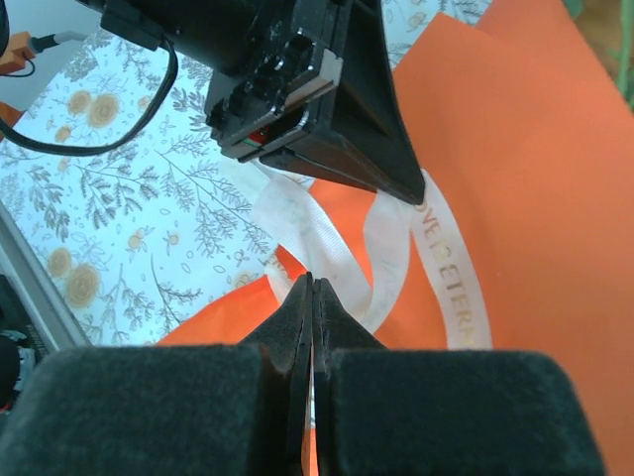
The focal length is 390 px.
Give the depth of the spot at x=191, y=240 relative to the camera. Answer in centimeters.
32 cm
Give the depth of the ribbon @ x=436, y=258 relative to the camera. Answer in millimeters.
206 mm
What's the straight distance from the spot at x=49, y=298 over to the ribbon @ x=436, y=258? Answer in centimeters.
35 cm
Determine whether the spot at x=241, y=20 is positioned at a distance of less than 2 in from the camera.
no
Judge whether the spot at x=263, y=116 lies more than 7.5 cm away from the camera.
yes
